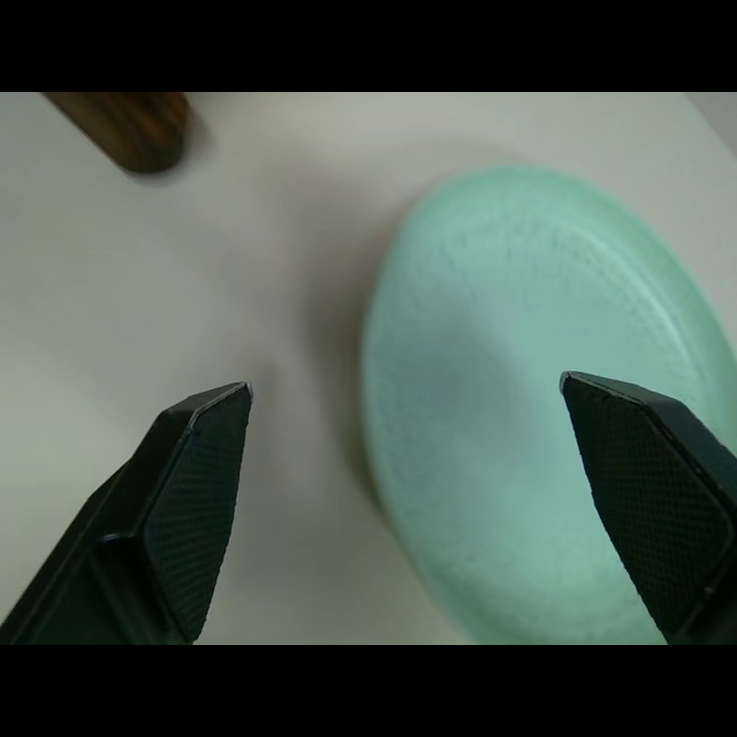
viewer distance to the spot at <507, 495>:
159 mm.
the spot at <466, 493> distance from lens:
152 mm.
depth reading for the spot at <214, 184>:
150 mm.
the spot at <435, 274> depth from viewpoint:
170 mm.
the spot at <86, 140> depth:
140 mm.
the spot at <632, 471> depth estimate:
76 mm.
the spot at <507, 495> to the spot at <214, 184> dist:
146 mm.
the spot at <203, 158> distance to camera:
150 mm.
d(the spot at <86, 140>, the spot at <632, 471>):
170 mm.
